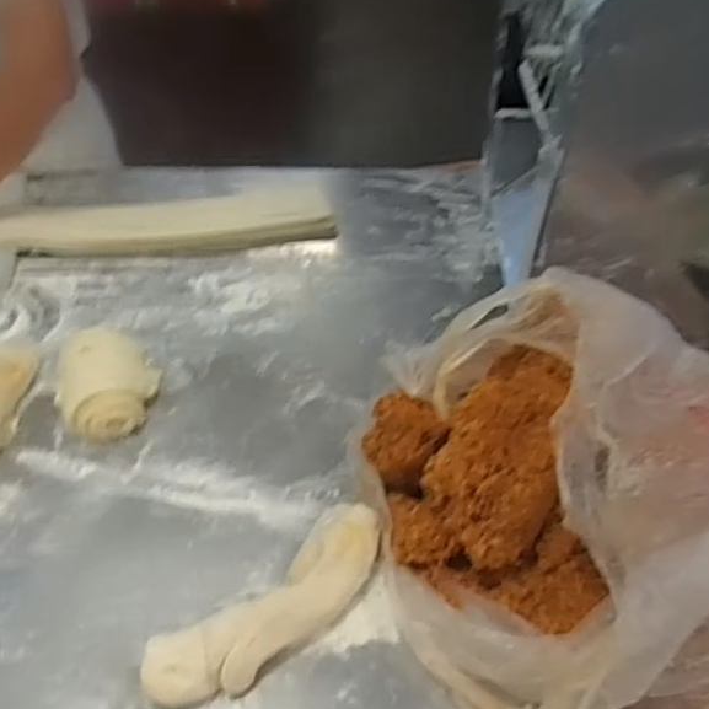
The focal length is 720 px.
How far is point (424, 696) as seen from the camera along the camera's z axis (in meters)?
0.54

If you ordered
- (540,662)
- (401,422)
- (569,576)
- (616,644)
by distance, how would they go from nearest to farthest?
(616,644) < (540,662) < (569,576) < (401,422)

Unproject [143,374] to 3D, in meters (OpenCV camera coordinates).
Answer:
(-0.237, 0.022, 0.796)

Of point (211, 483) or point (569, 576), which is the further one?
point (211, 483)

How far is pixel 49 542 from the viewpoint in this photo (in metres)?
0.65

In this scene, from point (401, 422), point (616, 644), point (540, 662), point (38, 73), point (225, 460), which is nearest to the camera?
point (616, 644)

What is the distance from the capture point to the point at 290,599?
559 mm

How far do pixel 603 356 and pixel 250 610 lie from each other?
339 mm

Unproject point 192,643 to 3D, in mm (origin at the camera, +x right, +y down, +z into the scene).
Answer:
(-124, 221, 532)

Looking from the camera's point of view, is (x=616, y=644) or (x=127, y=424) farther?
(x=127, y=424)

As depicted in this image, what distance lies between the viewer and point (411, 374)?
2.075 ft

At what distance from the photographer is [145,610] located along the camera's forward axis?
0.60m

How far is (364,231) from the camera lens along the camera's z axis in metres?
1.06

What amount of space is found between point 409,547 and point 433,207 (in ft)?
2.09

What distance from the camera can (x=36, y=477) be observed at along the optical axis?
70.7 centimetres

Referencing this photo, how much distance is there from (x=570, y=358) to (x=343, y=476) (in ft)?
0.85

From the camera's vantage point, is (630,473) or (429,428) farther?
(429,428)

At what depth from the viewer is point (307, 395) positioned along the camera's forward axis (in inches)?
31.53

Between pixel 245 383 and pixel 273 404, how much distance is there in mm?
47

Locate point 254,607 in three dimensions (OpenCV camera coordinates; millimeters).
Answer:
(-78, 198, 548)

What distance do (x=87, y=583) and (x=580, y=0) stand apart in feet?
2.12

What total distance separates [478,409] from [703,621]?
21.6 cm

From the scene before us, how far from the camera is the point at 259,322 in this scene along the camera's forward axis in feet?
2.93
